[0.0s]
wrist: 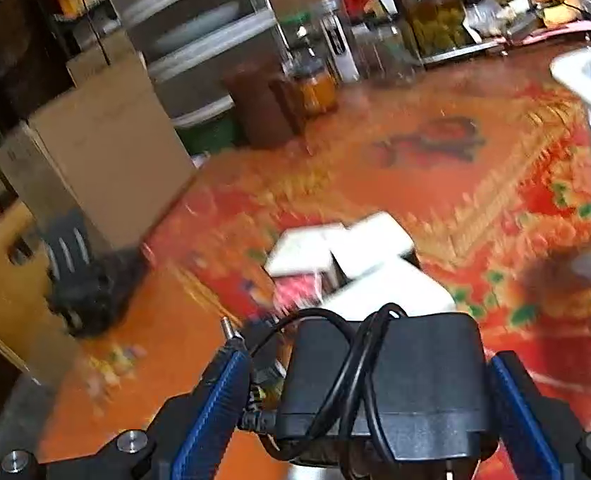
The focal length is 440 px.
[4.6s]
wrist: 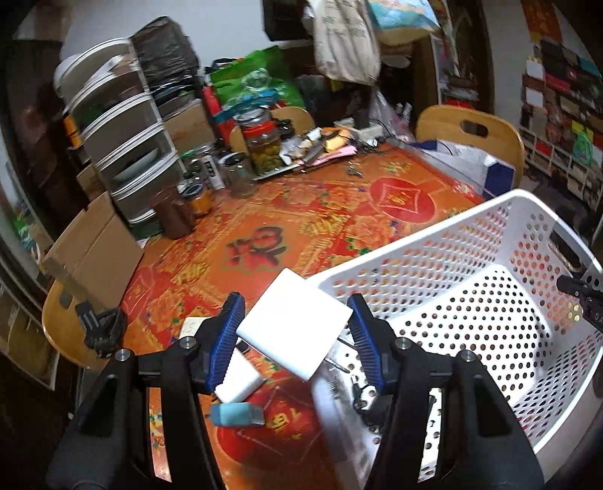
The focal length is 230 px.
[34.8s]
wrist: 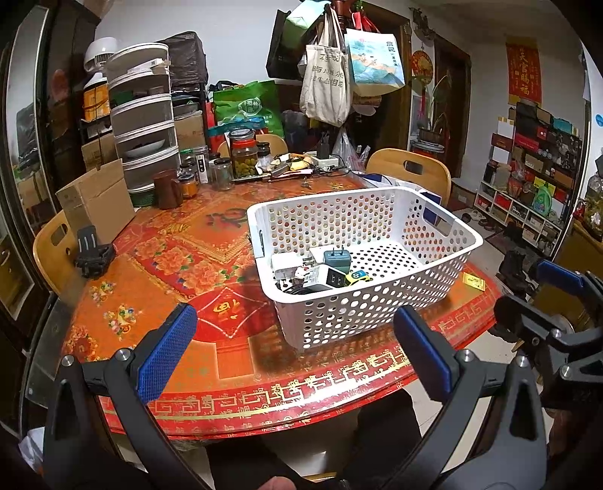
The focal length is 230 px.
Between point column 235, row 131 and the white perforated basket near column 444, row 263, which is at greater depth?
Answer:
point column 235, row 131
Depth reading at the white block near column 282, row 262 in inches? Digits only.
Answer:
15.3
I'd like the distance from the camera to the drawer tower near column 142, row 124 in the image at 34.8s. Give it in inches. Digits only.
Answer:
22.8
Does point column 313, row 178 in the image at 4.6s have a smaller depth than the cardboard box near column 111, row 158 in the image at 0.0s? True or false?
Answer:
false
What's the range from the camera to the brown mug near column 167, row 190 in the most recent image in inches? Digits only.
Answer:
25.5
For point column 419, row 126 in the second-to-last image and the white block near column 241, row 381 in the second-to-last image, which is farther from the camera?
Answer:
point column 419, row 126 in the second-to-last image
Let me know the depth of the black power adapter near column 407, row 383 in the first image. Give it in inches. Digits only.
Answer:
4.2
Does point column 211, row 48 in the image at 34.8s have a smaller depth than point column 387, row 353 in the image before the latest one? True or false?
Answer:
false
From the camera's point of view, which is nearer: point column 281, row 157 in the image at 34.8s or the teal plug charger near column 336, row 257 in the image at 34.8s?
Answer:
teal plug charger near column 336, row 257 in the image at 34.8s
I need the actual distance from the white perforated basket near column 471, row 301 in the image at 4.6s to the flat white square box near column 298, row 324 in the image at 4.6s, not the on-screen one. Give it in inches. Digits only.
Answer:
10.4
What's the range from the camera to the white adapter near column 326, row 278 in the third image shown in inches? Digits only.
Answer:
12.1
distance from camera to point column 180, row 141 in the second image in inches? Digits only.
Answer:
33.9
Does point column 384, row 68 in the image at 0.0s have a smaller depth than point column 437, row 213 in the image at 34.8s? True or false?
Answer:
false
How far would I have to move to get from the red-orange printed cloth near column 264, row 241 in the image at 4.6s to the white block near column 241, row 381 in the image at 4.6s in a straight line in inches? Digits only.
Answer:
10.8
